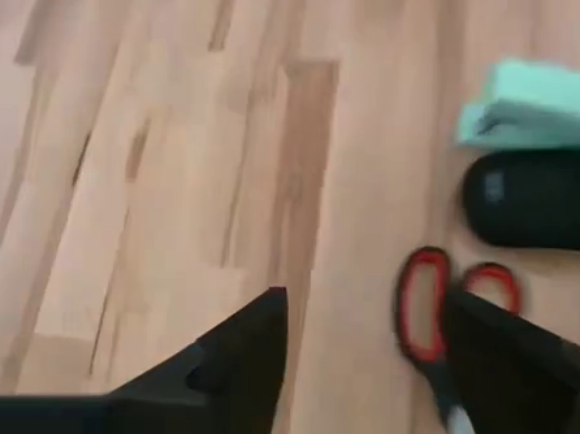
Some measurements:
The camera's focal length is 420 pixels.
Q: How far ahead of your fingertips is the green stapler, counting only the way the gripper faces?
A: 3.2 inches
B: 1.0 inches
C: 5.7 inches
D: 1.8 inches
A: C: 5.7 inches
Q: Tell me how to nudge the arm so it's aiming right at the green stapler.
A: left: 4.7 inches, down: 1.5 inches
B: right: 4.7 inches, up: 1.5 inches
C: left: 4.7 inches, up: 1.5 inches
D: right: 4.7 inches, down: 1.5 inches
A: B: right: 4.7 inches, up: 1.5 inches
